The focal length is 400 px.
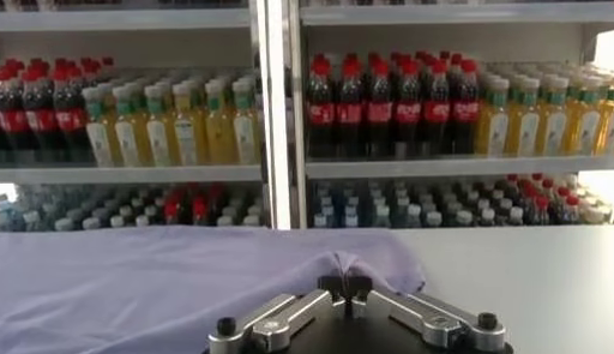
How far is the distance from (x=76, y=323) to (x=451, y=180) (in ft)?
3.672

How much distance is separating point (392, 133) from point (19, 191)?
1.161 m

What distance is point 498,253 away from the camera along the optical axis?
0.404m

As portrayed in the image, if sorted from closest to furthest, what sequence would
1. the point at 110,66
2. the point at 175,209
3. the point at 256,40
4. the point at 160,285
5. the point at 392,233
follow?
the point at 160,285 → the point at 392,233 → the point at 256,40 → the point at 175,209 → the point at 110,66

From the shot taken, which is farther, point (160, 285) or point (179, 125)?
point (179, 125)

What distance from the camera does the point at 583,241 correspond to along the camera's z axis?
1.371ft

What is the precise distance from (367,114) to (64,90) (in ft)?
2.397

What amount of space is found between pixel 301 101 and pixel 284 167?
0.557 feet

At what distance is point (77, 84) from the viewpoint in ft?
3.349

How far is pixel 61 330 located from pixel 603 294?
457mm

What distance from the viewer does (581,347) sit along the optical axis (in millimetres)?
273

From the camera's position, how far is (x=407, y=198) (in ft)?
3.552

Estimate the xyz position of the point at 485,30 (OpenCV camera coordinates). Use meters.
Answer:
(0.555, -0.455, 1.219)

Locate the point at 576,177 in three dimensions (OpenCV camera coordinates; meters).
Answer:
(0.868, -0.001, 1.218)

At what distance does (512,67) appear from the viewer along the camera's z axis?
3.735 ft

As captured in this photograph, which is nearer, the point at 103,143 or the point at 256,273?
the point at 256,273

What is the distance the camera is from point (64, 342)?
0.302 metres

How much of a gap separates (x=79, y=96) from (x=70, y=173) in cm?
19.1

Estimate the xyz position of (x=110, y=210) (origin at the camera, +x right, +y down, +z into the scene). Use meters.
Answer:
(-0.560, 0.098, 1.174)

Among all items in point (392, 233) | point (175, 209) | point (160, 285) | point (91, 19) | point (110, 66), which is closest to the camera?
point (160, 285)

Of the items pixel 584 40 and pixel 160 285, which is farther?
pixel 584 40

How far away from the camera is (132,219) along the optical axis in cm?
112.6

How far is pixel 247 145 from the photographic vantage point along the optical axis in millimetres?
997
